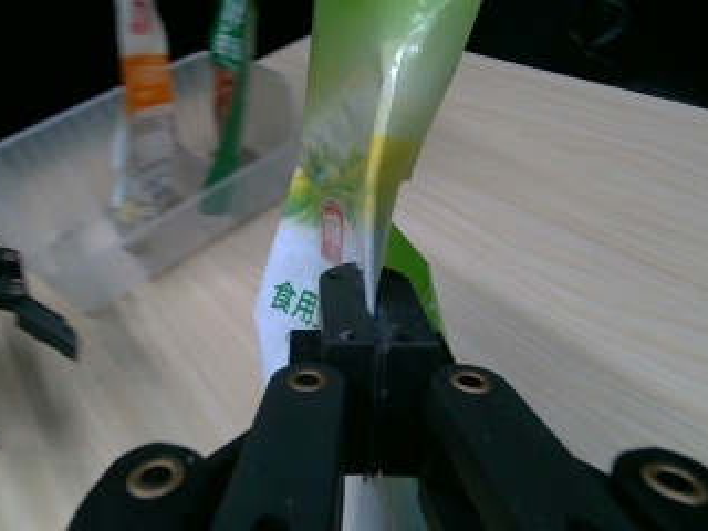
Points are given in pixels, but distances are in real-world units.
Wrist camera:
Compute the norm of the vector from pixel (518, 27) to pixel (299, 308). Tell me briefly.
It's about 143.0 centimeters.
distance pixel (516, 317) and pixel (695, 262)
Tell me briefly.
Somewhere around 11.7 centimeters.
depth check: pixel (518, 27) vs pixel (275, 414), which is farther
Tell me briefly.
Pixel (518, 27) is the farther one.
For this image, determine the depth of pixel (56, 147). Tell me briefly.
The depth is 38.2 centimeters.
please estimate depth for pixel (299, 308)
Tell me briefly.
Close to 15.0 centimeters.
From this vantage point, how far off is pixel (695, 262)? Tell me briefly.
Estimated at 31.3 centimeters.
